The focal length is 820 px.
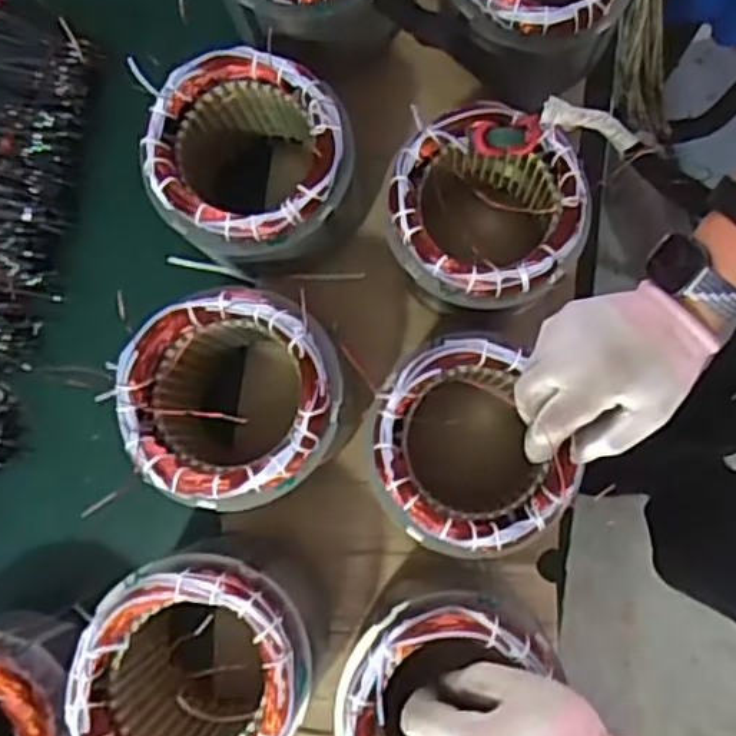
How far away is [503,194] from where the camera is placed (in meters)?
0.71

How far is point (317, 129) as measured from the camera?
574 mm

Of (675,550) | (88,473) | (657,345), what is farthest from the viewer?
(675,550)

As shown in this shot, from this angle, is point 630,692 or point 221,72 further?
point 630,692

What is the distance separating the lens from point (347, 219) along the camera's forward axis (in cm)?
73.5

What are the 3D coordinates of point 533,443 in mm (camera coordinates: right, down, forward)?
(106, 47, 524)

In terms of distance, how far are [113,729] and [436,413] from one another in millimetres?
322

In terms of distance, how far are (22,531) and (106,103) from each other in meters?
0.39

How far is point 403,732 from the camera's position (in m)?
0.54

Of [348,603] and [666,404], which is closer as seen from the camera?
[666,404]

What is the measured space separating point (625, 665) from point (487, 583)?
864 millimetres

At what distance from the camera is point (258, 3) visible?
2.046ft

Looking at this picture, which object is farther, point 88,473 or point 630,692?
point 630,692

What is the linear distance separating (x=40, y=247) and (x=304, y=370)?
31.6 centimetres

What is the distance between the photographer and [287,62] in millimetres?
595

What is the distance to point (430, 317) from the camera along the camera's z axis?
72.2cm

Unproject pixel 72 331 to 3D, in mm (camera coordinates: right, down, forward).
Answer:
(-259, -35, 758)

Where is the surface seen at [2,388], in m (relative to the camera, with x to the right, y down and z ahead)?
(-0.311, 0.014, 0.749)

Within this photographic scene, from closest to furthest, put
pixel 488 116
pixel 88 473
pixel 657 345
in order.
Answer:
pixel 657 345, pixel 488 116, pixel 88 473

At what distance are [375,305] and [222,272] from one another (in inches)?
5.56

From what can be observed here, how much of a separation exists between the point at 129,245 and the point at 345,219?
0.20 metres

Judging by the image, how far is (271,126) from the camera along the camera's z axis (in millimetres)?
704

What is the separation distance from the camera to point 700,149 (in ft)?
2.92
